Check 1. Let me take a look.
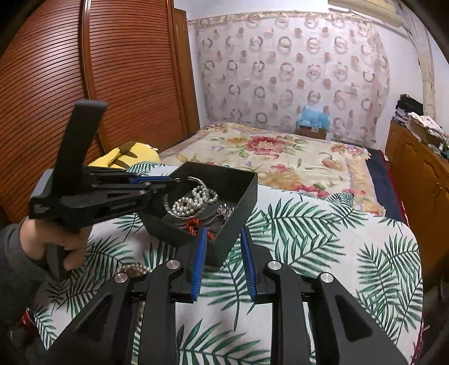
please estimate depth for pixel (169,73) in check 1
1.012 m.
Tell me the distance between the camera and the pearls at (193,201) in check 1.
0.271 m.
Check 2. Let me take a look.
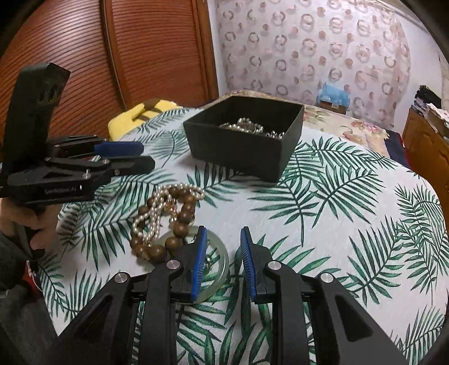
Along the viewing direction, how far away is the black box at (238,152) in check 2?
0.187 m.
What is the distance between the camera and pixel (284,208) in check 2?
0.164 m.
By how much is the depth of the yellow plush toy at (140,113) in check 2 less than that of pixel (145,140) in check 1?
0.394 m.
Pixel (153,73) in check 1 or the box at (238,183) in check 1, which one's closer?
The box at (238,183) in check 1.
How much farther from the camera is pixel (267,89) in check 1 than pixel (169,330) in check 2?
1.645 m.
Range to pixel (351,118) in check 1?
1.388 m.
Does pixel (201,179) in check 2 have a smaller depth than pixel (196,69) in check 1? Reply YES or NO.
YES.
